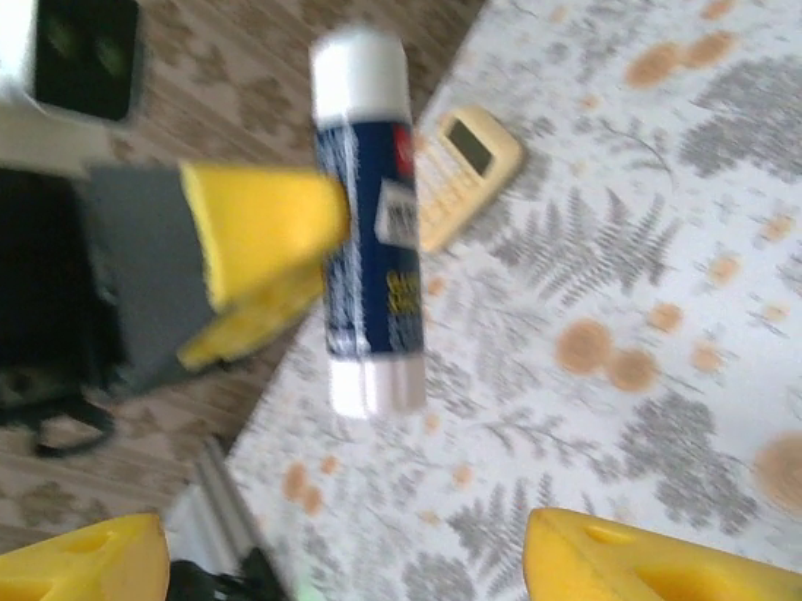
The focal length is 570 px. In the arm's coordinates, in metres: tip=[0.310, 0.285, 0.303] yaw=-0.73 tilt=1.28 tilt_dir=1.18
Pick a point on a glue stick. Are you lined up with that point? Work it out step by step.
Glue stick: pixel (358, 62)
Where the gripper would land if lowered vertically: right of the picture
Error right in the picture ≈ 0.027 m (measured parallel to the ground, though from here the point appears left of the landing spot)
Error up in the picture ≈ 0.098 m
Picture right, in the arm's axes = (cos(yaw), sin(yaw)) = (cos(-0.73), sin(-0.73)) = (0.745, -0.667)
Picture up, in the arm's axes = (-sin(yaw), cos(yaw)) = (0.667, 0.745)
Move = error right * picture right + error up * picture up = 0.027 * (0.745, -0.667) + 0.098 * (0.667, 0.745) = (0.085, 0.055) m
Goal = tip + move = (0.310, 0.285) + (0.085, 0.055) = (0.395, 0.340) m
Length of the move = sqrt(0.085^2 + 0.055^2) = 0.101 m
Lined up (within 0.02 m)? 0.101 >= 0.02, so no
